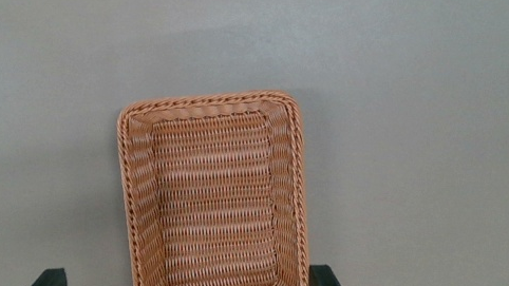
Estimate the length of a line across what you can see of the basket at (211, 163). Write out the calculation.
Physical size ≈ 24.0 cm
Opposite edges: (128, 222), (305, 208)
Apparent size = sqrt((305 - 128)^2 + (222 - 208)^2) = 178 px
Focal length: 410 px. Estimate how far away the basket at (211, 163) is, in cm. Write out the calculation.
Distance = focal length * physical size / apparent size = 410 * 24.0 / 178 = 55.3 cm
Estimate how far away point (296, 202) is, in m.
0.550
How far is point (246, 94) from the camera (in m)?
0.544
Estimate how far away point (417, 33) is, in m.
0.580
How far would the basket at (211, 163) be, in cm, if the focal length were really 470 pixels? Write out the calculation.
Distance = focal length * physical size / apparent size = 470 * 24.0 / 178 = 63.4 cm
